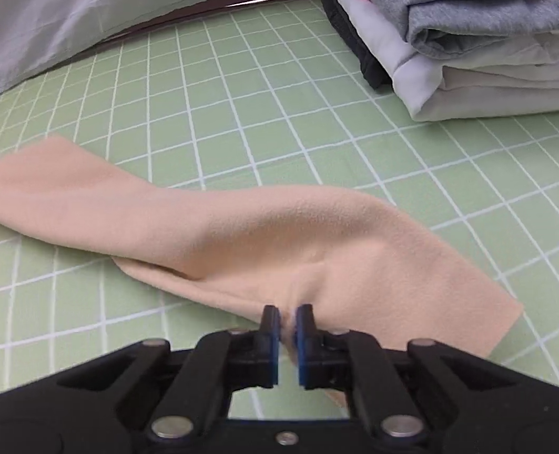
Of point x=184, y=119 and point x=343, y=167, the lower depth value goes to point x=343, y=167.
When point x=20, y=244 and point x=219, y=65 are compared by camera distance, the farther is point x=219, y=65.
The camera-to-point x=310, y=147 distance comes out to 0.285 metres.
